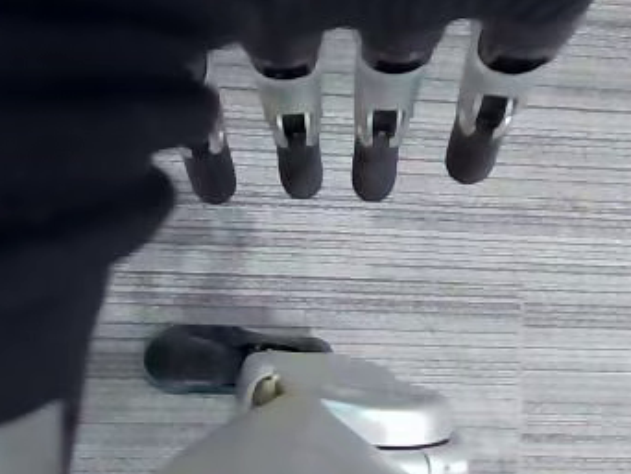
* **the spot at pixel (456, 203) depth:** 62.7 cm.
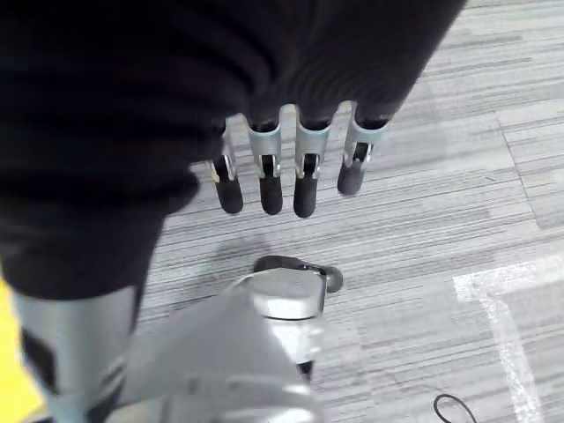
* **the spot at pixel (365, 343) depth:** 57.9 cm.
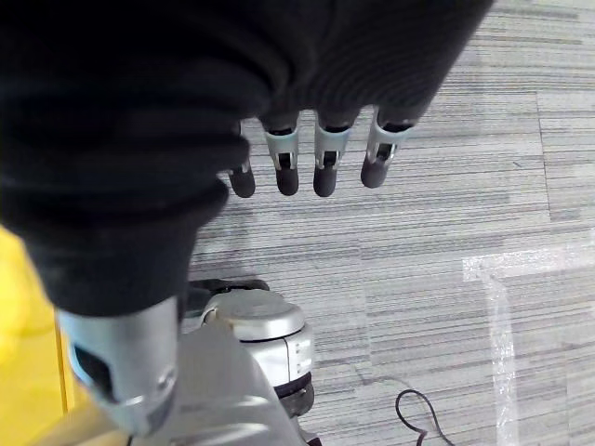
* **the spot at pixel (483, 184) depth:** 67.2 cm.
